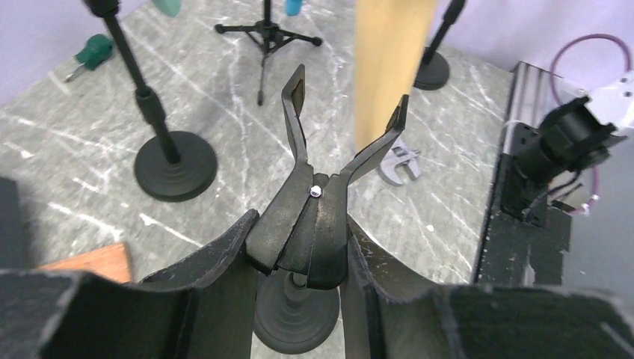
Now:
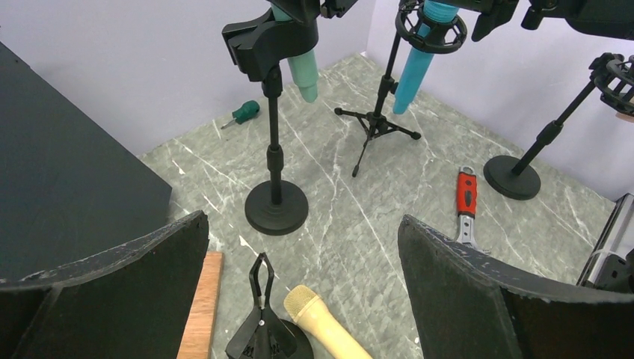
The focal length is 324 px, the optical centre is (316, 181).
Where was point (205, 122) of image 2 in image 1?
[39, 77]
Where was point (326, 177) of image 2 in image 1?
[227, 114]
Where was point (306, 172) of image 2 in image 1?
[201, 113]
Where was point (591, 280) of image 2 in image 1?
[506, 151]
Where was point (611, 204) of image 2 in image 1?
[510, 75]
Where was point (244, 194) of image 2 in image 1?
[130, 161]
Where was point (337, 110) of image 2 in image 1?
[218, 27]
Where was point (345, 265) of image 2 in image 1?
hidden
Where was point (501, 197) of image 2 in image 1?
[417, 91]
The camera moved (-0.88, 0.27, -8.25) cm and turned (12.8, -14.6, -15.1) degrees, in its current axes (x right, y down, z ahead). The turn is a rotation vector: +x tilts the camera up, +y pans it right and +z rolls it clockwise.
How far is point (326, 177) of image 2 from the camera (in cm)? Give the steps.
In image 1: (227, 114)
Lens distortion: small
Corrected for the turn = (227, 114) rotated by (-12.8, 14.6, 15.1) degrees = (322, 179)
Parallax in x = 322 - 326 = -4 px, too small to triangulate
Depth ≈ 62.2 cm
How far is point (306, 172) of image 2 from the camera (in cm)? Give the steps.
In image 1: (201, 113)
Lens distortion: small
Corrected for the turn = (201, 113) rotated by (-12.8, 14.6, 15.1) degrees = (300, 172)
Parallax in x = 300 - 306 = -6 px, too small to triangulate
Depth ≈ 62.6 cm
